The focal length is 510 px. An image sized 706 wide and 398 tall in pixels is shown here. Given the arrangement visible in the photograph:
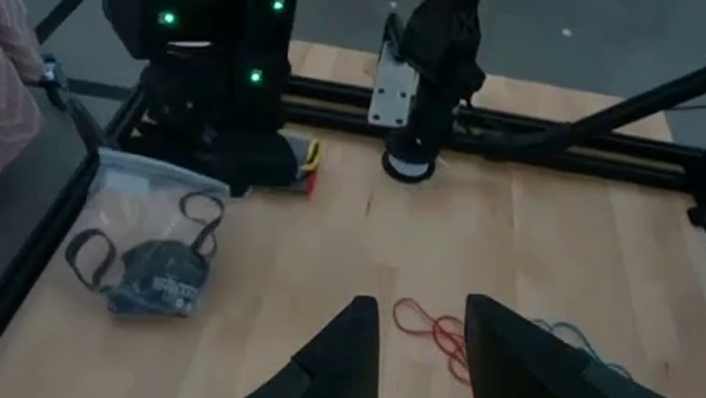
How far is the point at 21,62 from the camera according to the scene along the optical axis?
1.341 meters

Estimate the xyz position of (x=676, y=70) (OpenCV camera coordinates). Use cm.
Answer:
(146.5, -58.3, 224.5)

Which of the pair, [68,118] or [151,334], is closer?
[151,334]

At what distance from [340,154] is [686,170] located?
1.486 feet

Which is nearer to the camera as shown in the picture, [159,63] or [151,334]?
[159,63]

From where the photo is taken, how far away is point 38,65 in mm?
1398

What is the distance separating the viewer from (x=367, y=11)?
2.294 m

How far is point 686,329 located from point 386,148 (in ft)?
1.296

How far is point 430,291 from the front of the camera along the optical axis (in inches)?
20.45

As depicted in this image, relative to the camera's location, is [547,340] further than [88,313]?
No

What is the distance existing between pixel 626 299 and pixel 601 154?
0.720 ft

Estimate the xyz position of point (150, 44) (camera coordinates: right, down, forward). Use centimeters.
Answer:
(-13.5, -10.3, 35.3)

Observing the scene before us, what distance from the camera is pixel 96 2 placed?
2214 millimetres

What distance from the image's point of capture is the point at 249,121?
0.434 metres

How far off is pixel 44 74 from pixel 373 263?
146.1 cm

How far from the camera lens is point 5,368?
439 mm

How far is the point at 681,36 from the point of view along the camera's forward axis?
2.433 meters
